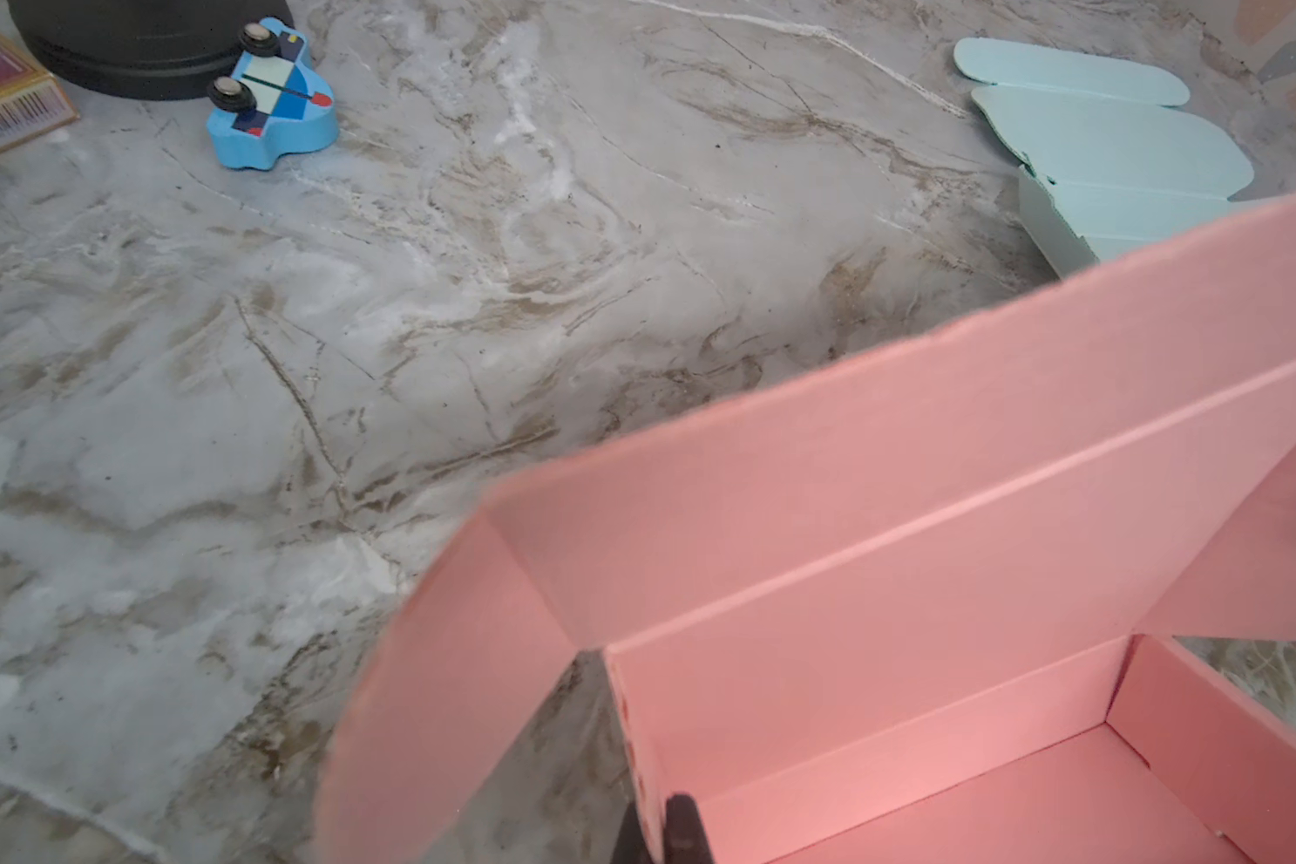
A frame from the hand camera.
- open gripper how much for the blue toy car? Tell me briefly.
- I'd estimate 2.0 inches.
